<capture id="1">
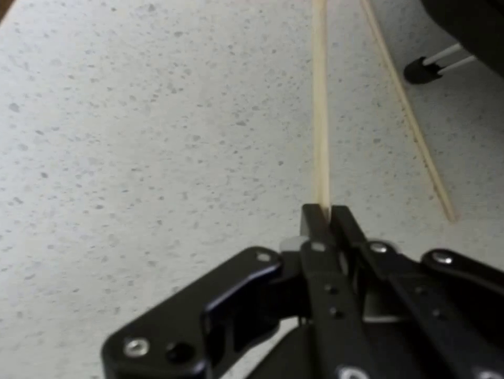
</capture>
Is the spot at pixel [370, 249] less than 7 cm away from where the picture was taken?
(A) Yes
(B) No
B

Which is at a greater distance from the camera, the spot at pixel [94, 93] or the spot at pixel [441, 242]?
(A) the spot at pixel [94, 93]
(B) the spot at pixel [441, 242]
B

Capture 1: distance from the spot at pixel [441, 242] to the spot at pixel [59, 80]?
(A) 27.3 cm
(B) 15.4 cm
A

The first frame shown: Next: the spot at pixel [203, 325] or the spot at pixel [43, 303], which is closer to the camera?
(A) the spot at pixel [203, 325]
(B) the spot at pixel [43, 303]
A

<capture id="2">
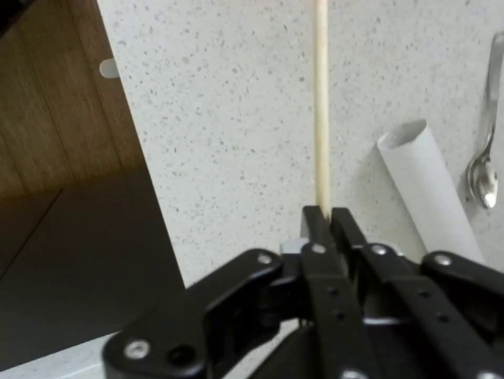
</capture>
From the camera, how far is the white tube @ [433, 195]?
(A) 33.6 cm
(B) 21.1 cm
A

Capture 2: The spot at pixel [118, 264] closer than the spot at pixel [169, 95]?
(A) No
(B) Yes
A

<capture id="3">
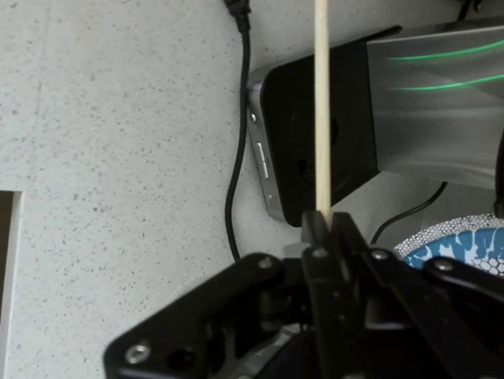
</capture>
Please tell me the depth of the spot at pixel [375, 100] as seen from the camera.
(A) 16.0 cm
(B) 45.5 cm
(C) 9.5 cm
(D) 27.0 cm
B

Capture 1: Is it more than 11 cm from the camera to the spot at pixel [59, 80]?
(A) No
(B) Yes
B

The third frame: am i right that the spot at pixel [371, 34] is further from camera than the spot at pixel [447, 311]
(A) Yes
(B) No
A

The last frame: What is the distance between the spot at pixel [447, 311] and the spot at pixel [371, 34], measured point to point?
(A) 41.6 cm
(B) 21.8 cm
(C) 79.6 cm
A

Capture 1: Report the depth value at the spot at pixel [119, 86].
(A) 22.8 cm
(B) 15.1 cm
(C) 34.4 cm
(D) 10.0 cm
A

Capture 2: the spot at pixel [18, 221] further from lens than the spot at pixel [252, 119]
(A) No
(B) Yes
B

